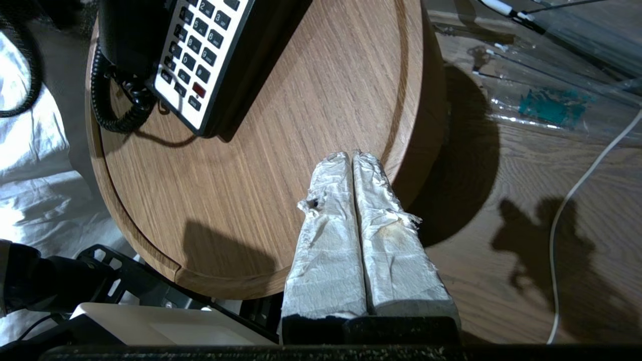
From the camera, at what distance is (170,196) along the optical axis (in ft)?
1.138

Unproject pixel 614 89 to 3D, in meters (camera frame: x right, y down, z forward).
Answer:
(0.487, -0.157, 0.524)

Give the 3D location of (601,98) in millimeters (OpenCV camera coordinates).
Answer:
(485, -149, 547)

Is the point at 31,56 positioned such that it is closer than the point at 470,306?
Yes

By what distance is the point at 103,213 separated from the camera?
2.153ft

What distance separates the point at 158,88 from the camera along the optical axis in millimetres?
299

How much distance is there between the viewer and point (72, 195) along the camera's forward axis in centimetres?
59.5

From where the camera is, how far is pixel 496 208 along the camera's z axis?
0.746 m

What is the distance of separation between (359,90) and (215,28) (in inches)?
4.83

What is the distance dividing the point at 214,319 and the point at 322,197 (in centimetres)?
42.5

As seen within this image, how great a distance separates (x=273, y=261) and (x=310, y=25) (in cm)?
20.3

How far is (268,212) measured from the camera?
0.288 meters

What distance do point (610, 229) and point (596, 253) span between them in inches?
2.23

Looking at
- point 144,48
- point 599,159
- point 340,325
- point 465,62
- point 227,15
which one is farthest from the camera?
point 465,62

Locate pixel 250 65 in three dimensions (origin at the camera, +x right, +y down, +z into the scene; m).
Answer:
(-0.058, -0.097, 0.265)

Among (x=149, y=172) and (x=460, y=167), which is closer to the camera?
(x=149, y=172)

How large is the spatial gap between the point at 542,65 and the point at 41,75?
833 millimetres

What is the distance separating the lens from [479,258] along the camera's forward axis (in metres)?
0.779

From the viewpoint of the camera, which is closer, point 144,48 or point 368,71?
point 368,71

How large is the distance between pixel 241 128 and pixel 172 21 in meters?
0.105

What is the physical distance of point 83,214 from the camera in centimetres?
63.1

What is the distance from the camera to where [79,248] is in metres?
0.650

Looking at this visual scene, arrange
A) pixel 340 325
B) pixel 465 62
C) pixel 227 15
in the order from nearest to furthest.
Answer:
pixel 340 325
pixel 227 15
pixel 465 62
